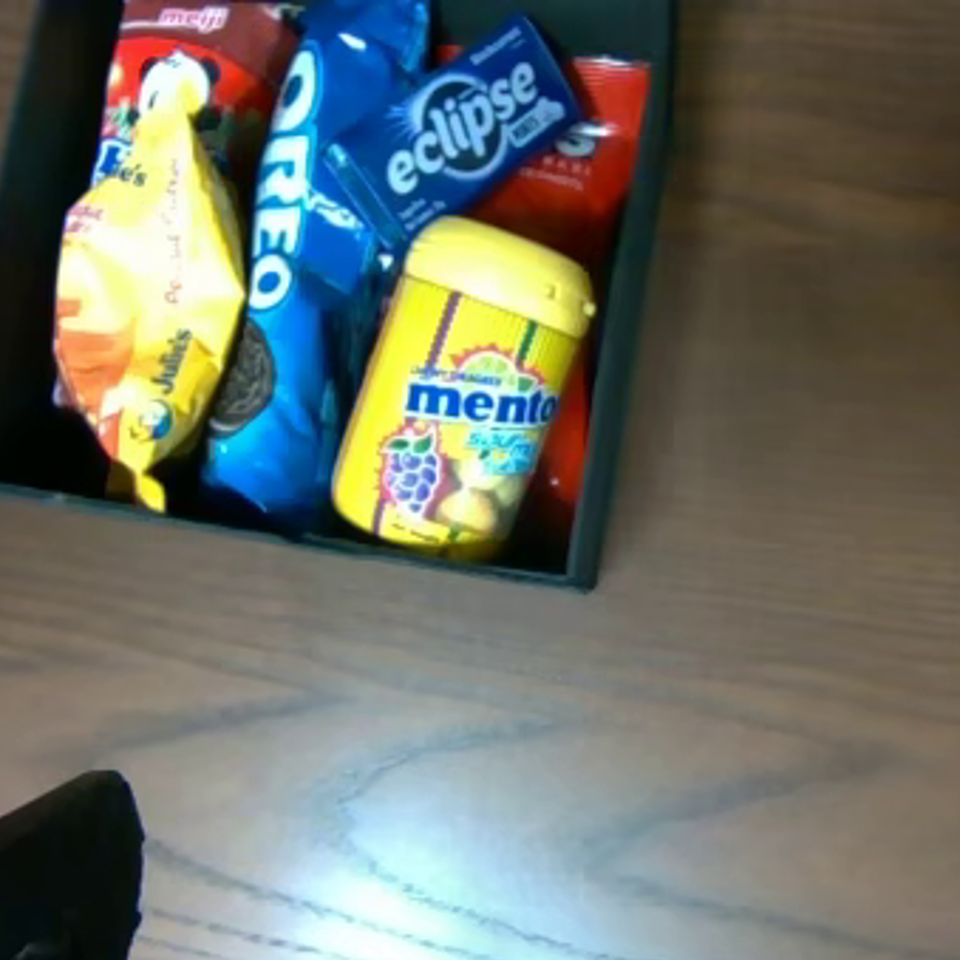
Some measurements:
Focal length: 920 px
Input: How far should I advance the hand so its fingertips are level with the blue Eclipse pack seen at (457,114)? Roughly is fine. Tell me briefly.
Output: The blue Eclipse pack seen at (457,114): 268 mm.
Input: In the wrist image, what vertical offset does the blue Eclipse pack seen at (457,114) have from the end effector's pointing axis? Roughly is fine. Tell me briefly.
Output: Estimate: 63 mm up.
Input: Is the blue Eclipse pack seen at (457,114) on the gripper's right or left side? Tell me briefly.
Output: That's left.
